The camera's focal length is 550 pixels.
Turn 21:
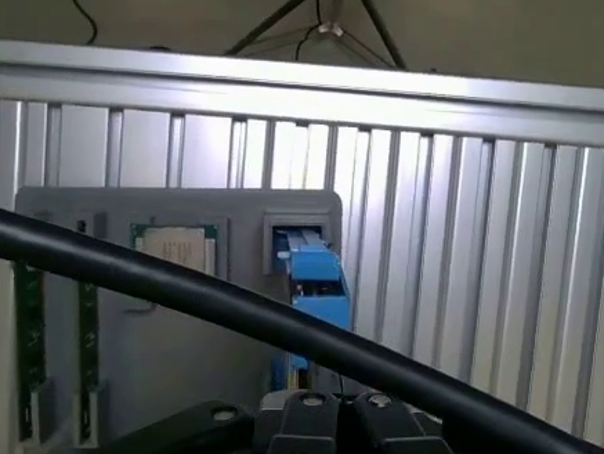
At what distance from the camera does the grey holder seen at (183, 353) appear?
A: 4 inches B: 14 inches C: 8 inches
B
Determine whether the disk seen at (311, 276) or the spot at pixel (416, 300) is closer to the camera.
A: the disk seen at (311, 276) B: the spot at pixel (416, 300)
A
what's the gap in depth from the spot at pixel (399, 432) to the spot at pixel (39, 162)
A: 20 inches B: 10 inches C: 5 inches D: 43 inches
B
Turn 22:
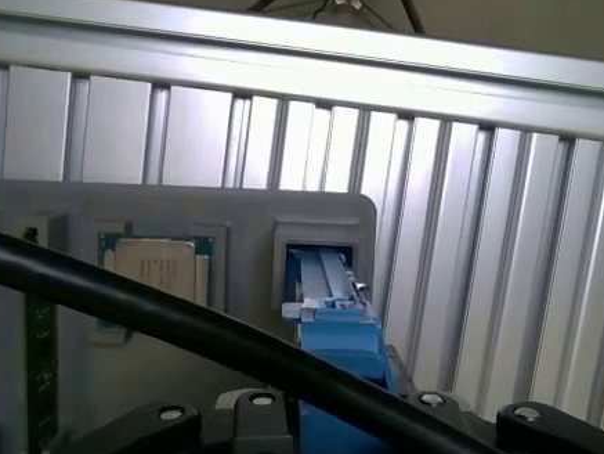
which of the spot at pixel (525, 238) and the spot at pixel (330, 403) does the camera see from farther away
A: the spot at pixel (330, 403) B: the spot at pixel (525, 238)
B
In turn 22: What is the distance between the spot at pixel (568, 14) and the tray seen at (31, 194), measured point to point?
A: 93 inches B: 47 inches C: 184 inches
B
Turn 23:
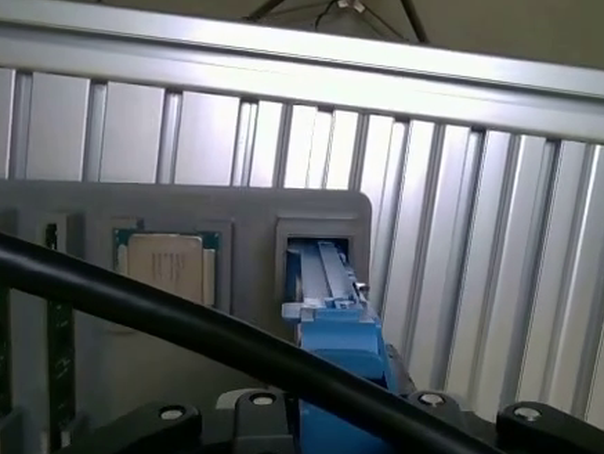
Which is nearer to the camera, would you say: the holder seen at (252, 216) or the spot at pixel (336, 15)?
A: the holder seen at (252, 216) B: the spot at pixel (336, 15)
A
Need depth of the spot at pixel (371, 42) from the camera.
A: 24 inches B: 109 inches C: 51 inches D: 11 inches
D
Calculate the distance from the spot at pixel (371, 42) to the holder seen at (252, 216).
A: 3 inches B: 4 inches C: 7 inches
B
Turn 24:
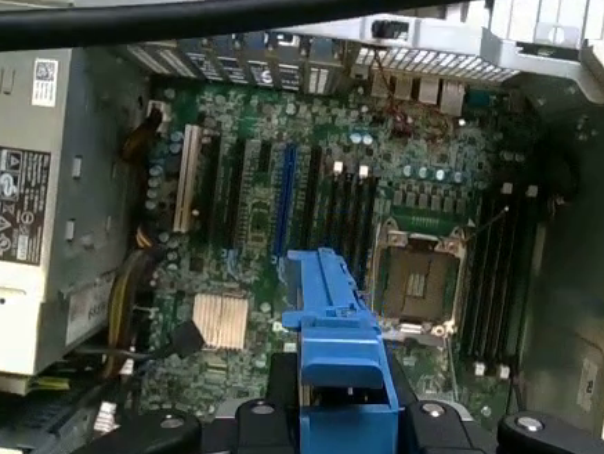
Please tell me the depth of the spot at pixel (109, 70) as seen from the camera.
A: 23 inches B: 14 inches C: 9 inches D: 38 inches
B
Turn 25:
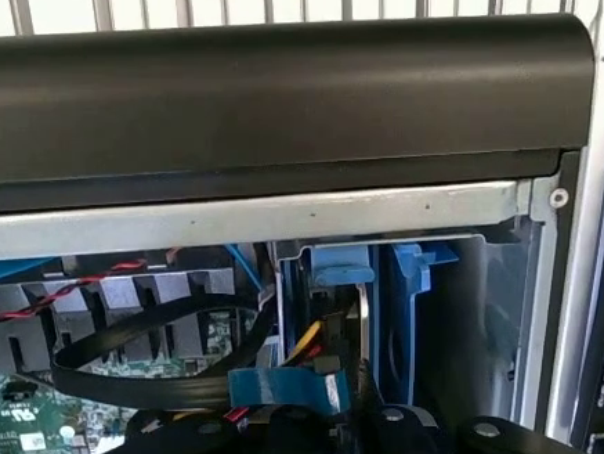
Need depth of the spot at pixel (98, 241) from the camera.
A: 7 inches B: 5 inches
B
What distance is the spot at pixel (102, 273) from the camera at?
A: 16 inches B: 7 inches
B
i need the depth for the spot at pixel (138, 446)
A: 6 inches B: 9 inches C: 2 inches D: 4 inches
D
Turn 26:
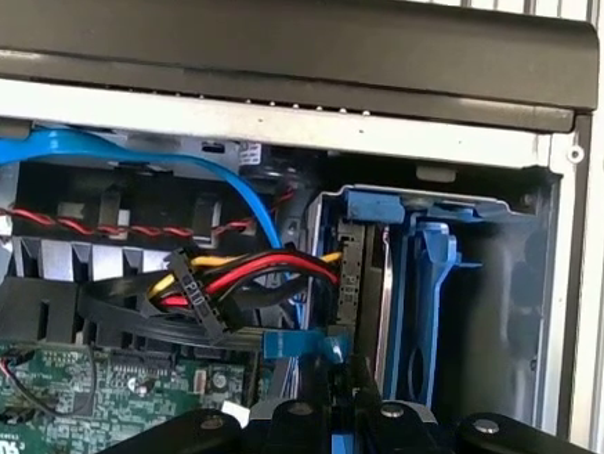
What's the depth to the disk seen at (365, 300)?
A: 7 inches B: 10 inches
A
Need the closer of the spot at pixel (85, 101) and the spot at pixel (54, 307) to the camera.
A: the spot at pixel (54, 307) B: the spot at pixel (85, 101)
B
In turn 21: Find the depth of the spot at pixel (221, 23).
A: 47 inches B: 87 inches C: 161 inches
A
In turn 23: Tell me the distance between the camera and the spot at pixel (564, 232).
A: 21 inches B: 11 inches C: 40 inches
B
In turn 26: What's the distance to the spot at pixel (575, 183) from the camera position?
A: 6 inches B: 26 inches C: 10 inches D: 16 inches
A
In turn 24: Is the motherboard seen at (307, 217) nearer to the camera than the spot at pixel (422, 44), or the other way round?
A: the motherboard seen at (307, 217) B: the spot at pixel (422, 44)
B
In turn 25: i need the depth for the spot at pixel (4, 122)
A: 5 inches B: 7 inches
A
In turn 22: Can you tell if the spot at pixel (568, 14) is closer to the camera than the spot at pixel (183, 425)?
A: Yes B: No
B
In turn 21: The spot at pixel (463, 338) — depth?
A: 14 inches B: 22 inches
A
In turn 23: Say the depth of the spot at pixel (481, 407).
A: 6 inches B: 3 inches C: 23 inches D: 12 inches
D
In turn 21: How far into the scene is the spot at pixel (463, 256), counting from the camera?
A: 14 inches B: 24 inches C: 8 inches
A
